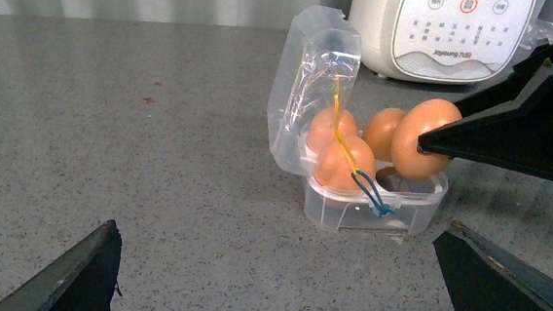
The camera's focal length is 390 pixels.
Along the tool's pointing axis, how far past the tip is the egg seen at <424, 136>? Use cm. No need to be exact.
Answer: Depth-wise, along the approach, the egg seen at <424, 136> lies in front of the fingers by 14 cm.
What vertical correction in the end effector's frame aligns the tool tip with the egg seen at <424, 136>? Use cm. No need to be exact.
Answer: The gripper's vertical error to the egg seen at <424, 136>, expressed in its own frame, is 4 cm down.
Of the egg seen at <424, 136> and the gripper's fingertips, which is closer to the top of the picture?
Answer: The egg seen at <424, 136> is nearer the top of the picture than the gripper's fingertips.
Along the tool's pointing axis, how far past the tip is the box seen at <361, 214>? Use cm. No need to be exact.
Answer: Depth-wise, along the approach, the box seen at <361, 214> lies in front of the fingers by 13 cm.
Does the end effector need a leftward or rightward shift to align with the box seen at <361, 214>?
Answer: The side of the gripper that the box seen at <361, 214> is on is the right.
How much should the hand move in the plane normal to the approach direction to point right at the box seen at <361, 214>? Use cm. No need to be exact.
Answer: To line the gripper up with the box seen at <361, 214> in its own frame, it should move 7 cm right and 10 cm down.
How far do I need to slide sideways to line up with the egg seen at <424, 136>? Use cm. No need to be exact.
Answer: For the fingers to line up with the egg seen at <424, 136>, the hand should shift 10 cm right.
